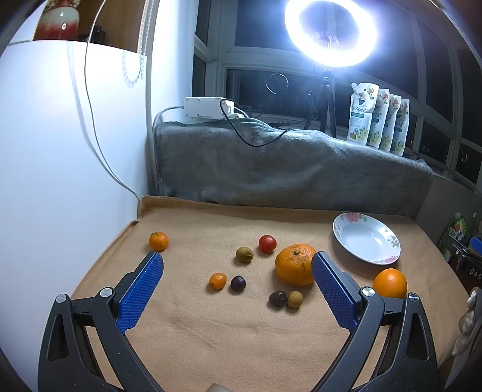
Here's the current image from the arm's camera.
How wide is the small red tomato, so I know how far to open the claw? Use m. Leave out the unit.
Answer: 0.034
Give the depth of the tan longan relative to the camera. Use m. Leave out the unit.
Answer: 0.222
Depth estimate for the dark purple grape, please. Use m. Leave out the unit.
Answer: 0.254
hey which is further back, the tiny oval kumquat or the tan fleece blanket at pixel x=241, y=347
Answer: tiny oval kumquat
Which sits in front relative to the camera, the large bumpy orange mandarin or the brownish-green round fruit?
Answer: large bumpy orange mandarin
